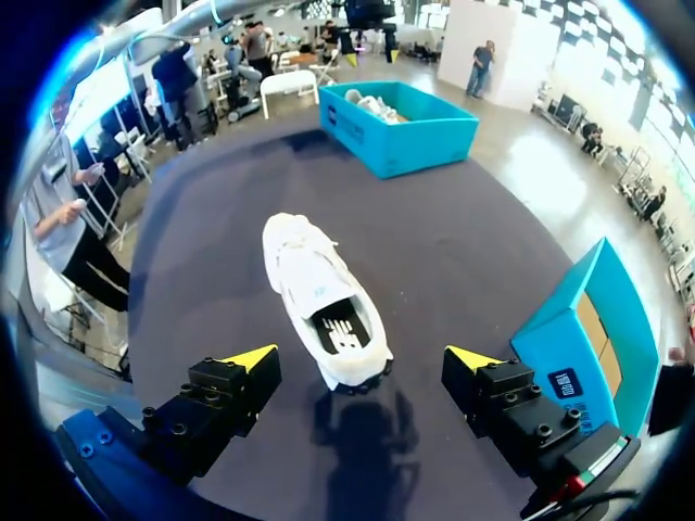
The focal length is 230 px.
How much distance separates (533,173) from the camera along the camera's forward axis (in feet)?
6.98

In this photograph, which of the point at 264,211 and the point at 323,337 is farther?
the point at 264,211

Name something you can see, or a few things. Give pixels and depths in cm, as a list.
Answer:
- loose shoe [321, 293]: 23.6 cm

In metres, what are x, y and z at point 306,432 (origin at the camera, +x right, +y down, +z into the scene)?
(-0.073, 0.216, 0.234)

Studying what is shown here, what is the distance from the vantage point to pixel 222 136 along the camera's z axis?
0.64 m

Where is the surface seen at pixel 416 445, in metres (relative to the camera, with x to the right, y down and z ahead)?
(0.071, 0.237, 0.228)

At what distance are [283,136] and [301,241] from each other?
1.694 ft

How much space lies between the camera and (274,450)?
21.3 cm

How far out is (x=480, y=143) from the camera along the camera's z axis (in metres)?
2.31

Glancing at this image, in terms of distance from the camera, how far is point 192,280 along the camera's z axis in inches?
13.28

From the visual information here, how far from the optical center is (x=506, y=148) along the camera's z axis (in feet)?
7.78

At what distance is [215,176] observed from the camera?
499 mm

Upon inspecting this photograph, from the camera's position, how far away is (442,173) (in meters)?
0.52

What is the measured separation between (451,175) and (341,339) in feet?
1.57

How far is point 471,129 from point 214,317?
70.3cm

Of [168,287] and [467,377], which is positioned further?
[168,287]

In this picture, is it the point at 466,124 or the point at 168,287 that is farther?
the point at 466,124

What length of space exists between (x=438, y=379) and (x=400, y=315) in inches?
4.34
